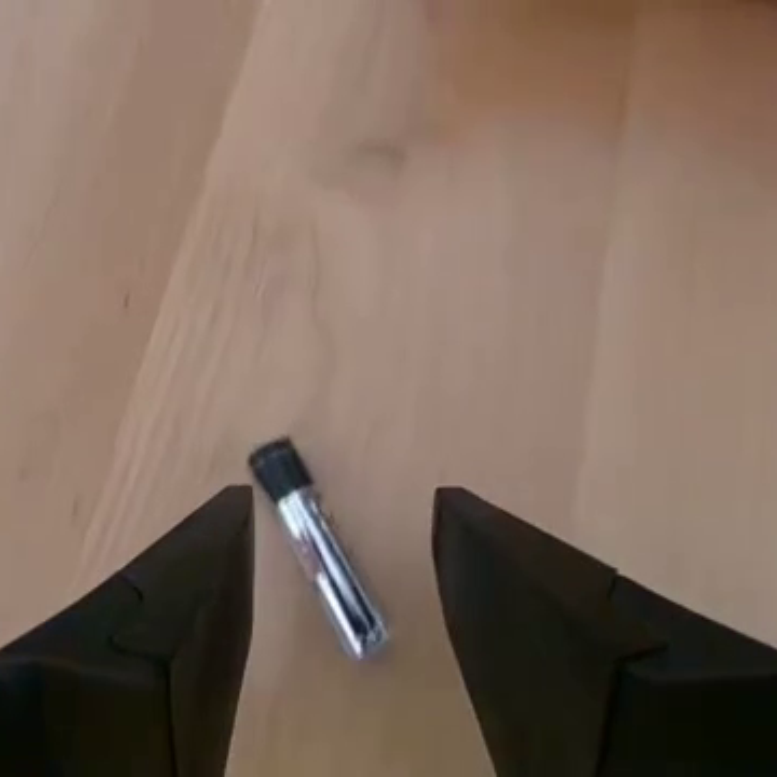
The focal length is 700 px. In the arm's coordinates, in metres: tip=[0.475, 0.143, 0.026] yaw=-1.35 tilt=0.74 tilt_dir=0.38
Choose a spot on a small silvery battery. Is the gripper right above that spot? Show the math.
Small silvery battery: pixel (322, 549)
Where the gripper would land: (365, 547)
Gap right in the picture ≈ -0.008 m
Gap up in the picture ≈ -0.001 m
Picture right, in the arm's axes = (cos(yaw), sin(yaw)) = (cos(-1.35), sin(-1.35)) = (0.219, -0.976)
Picture up, in the arm's axes = (-sin(yaw), cos(yaw)) = (0.976, 0.219)
Move = gap right × picture right + gap up × picture up = -0.008 × (0.219, -0.976) + (-0.001) × (0.976, 0.219) = (-0.003, 0.008) m
New position = tip + move = (0.475, 0.143) + (-0.003, 0.008) = (0.472, 0.151) m
Length of the move = √((-0.003)² + 0.008²) = 0.009 m
Lined up (within 0.02 m)? 0.009 < 0.02, so yes
